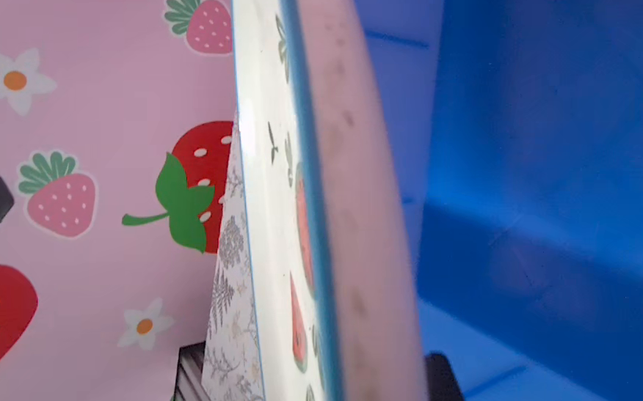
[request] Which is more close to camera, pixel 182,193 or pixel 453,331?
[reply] Pixel 453,331
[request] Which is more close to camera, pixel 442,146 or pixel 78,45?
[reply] Pixel 442,146
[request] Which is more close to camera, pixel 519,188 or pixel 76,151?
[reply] Pixel 519,188
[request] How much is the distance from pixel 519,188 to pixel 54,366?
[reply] Approximately 23 inches
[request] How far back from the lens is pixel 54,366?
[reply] Approximately 26 inches
